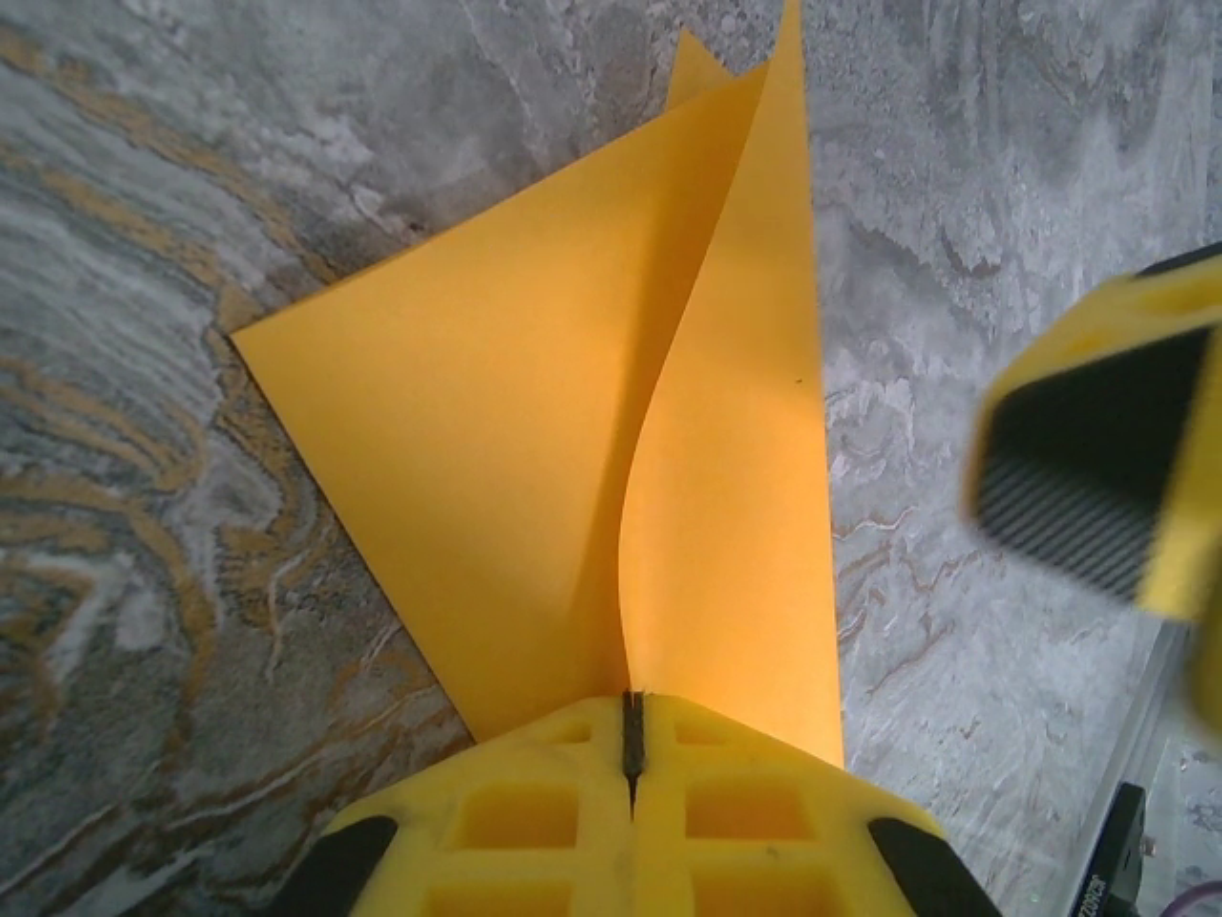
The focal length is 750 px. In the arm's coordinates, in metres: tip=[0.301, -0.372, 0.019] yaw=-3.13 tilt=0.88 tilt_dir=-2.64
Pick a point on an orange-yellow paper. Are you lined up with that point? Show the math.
Orange-yellow paper: pixel (554, 411)
Going straight down, the gripper lands at: (598, 728)
Error right in the picture ≈ -0.012 m
Error up in the picture ≈ 0.040 m
Picture right, in the arm's axes = (cos(yaw), sin(yaw)) = (cos(-3.13), sin(-3.13)) = (-1.000, -0.012)
Picture up, in the arm's axes = (-sin(yaw), cos(yaw)) = (0.012, -1.000)
Move = error right × picture right + error up × picture up = -0.012 × (-1.000, -0.012) + 0.040 × (0.012, -1.000) = (0.012, -0.040) m
New position = tip + move = (0.301, -0.372) + (0.012, -0.040) = (0.313, -0.412) m
Length of the move = √(0.012² + (-0.040)²) = 0.042 m
Lined up (within 0.02 m)? 0.042 ≥ 0.02, so no
